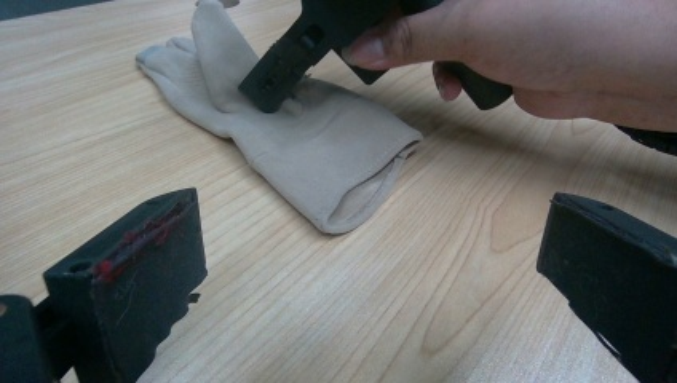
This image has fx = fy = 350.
The depth of the point at column 35, row 152 is 7.5 inches.
The depth of the point at column 58, row 106 is 9.0 inches.
When the point at column 625, row 168 and the point at column 578, row 289 are compared by camera distance, the farther is the point at column 625, row 168.
